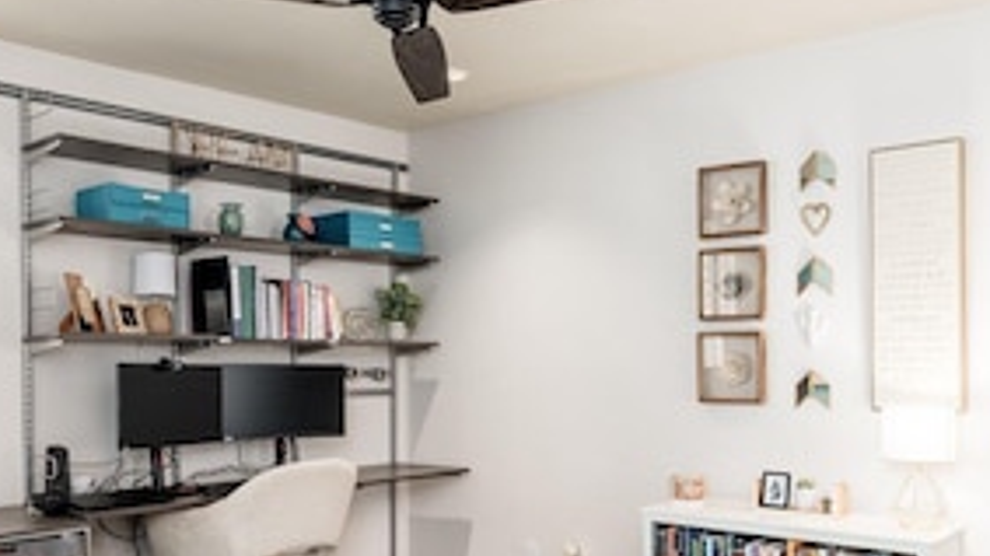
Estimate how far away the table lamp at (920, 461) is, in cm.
328.5
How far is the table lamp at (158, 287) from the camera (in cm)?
405.1
